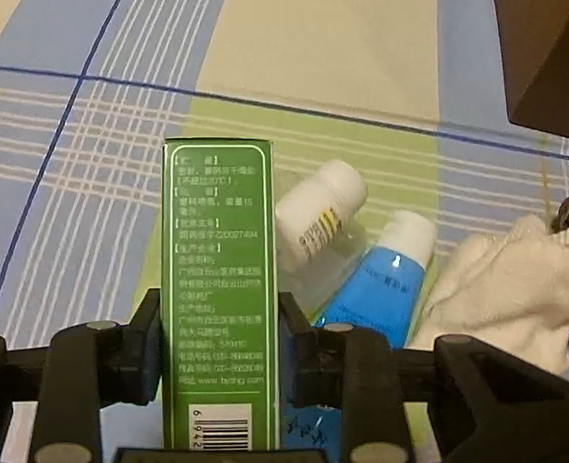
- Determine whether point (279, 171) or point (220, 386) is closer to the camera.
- point (220, 386)
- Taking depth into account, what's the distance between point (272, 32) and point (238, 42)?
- approx. 2.3 centimetres
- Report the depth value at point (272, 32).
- approx. 31.9 centimetres
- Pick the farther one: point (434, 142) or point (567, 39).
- point (434, 142)
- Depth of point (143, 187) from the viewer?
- approx. 27.1 centimetres
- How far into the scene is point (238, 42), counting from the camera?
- approx. 31.5 centimetres
